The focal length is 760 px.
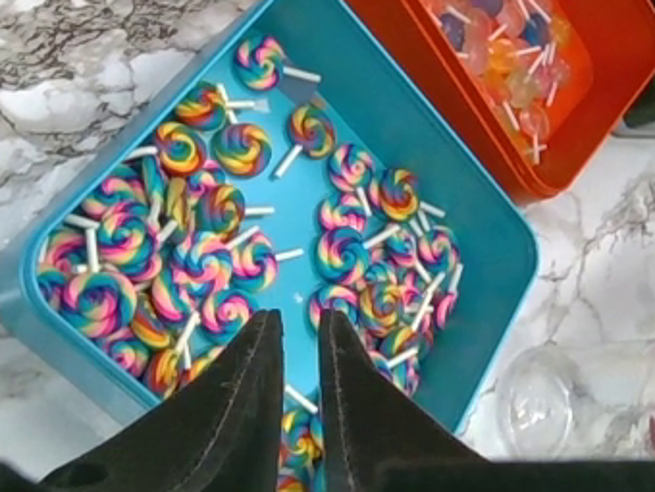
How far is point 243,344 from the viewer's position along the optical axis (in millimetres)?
122

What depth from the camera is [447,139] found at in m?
0.354

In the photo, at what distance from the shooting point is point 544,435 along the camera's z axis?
1.434 feet

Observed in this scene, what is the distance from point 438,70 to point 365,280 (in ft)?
0.359

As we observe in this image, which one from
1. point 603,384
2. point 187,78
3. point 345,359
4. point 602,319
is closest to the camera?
point 345,359

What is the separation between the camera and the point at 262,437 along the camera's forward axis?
4.60 inches

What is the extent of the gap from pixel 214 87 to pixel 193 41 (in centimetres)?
2.9

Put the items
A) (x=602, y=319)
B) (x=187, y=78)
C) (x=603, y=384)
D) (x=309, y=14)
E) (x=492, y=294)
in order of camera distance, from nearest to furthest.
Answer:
(x=187, y=78)
(x=309, y=14)
(x=492, y=294)
(x=603, y=384)
(x=602, y=319)

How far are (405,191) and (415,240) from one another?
0.027 meters

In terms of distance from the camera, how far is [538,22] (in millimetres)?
479

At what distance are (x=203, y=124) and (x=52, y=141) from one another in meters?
0.062

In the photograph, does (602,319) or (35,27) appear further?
(602,319)

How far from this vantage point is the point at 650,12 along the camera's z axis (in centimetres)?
47.3

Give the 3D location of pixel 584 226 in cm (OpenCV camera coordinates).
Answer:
(16.7, -1.3, 48.9)

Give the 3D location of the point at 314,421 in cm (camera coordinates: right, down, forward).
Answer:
(-0.6, 7.8, 33.8)

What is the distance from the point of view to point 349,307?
359mm

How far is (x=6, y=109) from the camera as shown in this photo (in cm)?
29.7

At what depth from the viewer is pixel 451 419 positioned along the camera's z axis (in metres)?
0.332

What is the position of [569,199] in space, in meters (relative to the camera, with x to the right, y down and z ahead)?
(0.156, -0.030, 0.485)

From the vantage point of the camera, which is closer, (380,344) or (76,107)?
(76,107)

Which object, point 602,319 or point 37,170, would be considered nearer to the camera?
point 37,170

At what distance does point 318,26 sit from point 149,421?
280mm

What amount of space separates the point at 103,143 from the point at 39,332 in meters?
0.096
